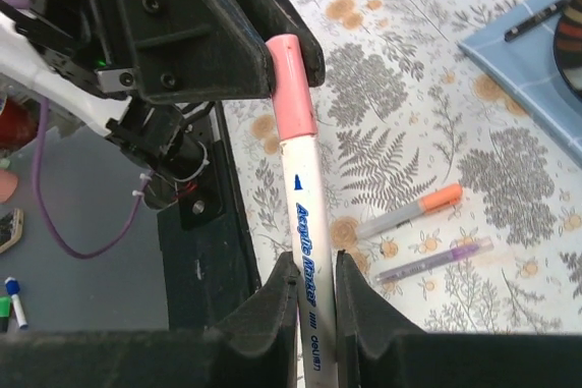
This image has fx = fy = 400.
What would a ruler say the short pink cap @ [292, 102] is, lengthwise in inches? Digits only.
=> 1.3
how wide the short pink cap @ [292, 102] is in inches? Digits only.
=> 0.4
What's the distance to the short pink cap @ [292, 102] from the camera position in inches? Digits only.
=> 5.0
